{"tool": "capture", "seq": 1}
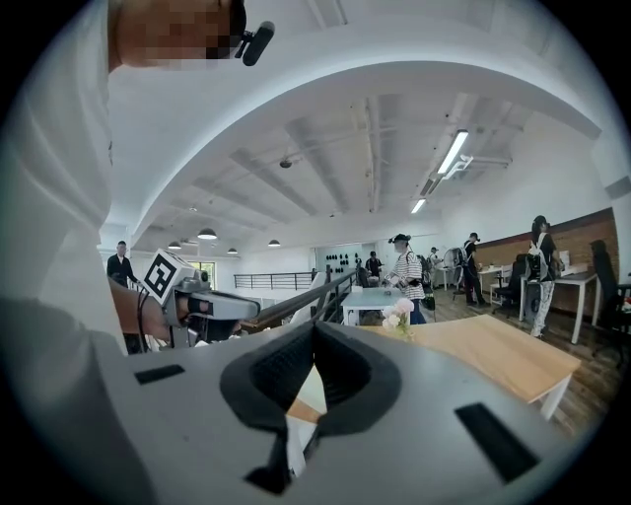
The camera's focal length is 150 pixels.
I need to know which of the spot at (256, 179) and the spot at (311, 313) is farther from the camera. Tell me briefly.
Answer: The spot at (311, 313) is more distant.
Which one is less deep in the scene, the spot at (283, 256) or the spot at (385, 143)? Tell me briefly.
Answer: The nearer one is the spot at (385, 143).
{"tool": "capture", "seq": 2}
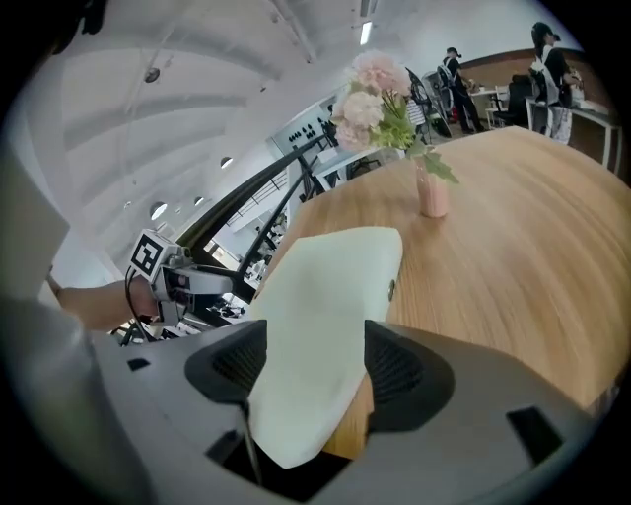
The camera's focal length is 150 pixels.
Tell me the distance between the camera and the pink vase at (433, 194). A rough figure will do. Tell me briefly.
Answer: Around 0.2 m.
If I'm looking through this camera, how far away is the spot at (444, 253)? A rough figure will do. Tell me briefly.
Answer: Maybe 0.2 m.
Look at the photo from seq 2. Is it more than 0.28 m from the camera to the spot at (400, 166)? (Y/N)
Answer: Y
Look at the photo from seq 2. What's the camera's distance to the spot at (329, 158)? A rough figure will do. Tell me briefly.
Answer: Approximately 1.3 m.
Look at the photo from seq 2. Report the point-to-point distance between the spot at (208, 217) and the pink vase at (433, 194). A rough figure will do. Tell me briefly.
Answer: About 0.7 m apart.
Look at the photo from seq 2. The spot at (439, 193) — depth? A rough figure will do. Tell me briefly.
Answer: Approximately 0.2 m.
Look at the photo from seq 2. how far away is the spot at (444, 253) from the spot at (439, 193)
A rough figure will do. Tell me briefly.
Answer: The distance is about 0.1 m.
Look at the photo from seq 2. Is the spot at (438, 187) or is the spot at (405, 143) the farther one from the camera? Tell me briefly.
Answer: The spot at (438, 187), I'd say.
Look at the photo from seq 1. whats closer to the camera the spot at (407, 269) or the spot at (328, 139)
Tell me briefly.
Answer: The spot at (407, 269), it seems.
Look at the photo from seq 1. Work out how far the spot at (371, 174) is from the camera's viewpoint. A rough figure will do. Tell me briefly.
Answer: I'd say 3.4 m.
